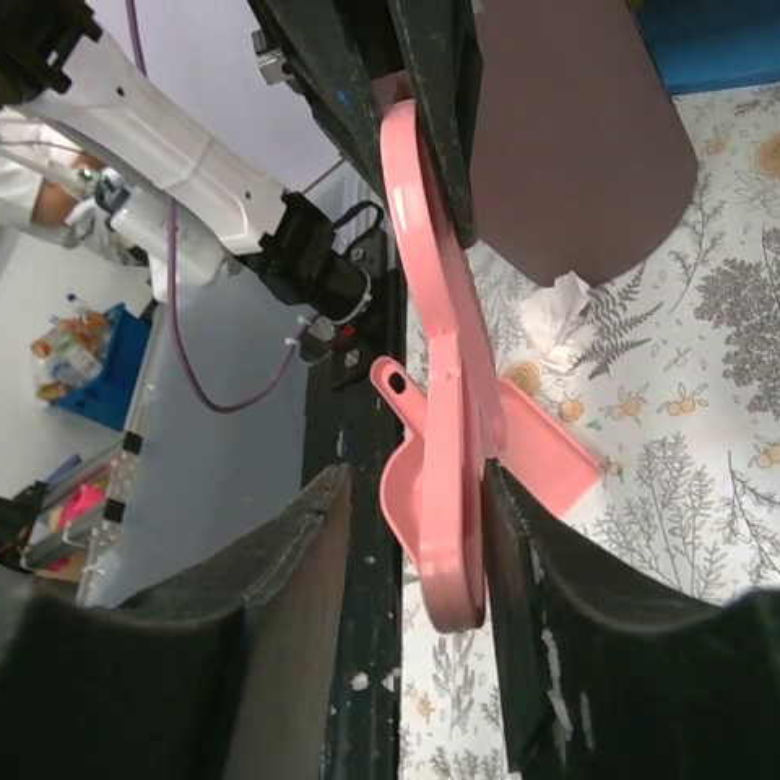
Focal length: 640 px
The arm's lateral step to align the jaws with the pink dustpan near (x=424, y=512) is 0.2 cm to the right.
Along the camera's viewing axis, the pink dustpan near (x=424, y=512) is 12.0 cm out.
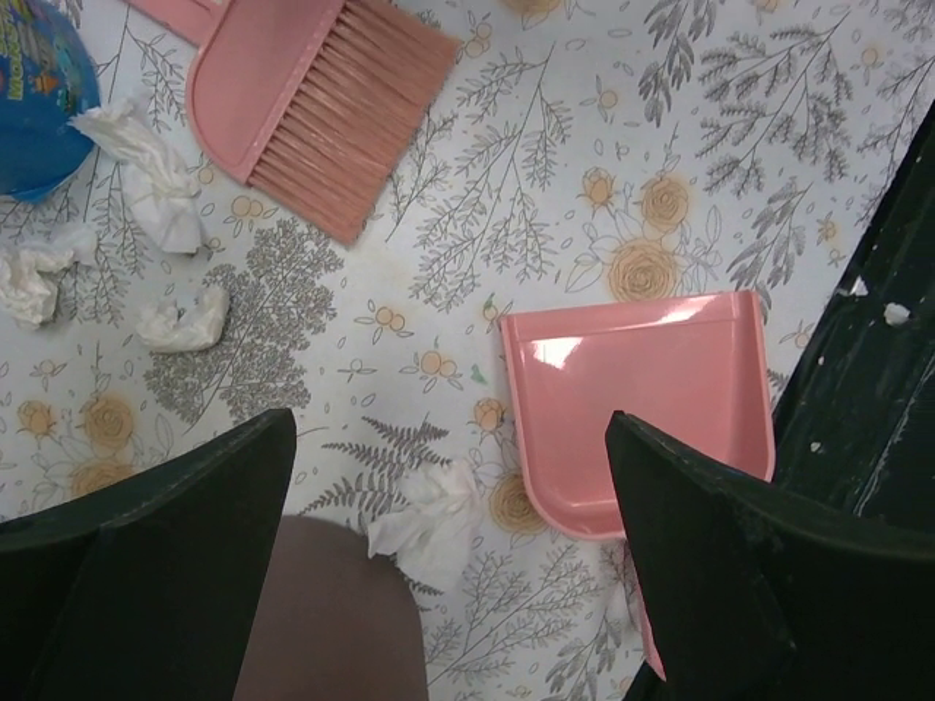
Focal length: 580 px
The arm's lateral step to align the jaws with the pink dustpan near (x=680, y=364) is 12.9 cm to the right.
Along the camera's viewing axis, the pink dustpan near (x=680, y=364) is 32.8 cm out.
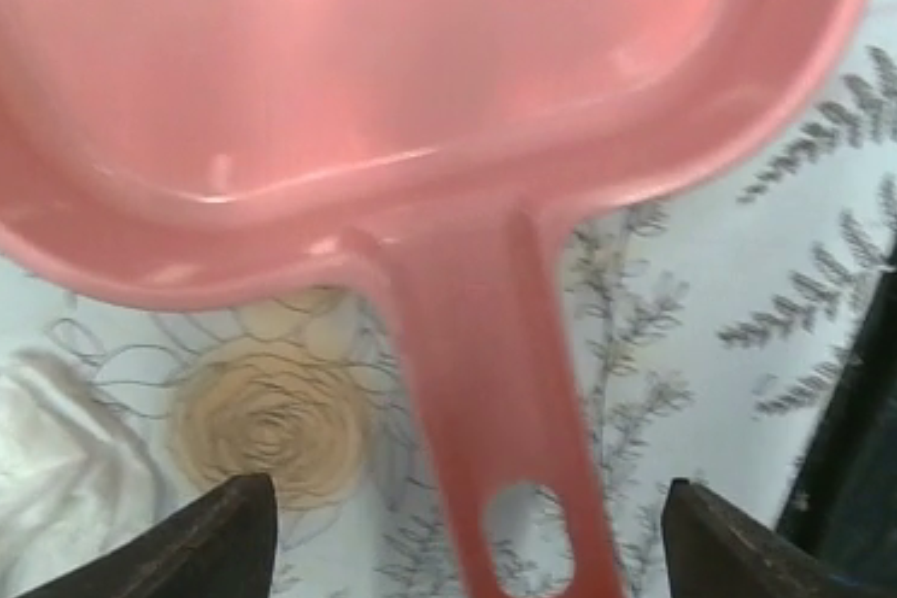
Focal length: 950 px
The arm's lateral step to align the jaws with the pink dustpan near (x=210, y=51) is 4.2 cm to the left.
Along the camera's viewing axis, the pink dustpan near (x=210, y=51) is 15.2 cm out.
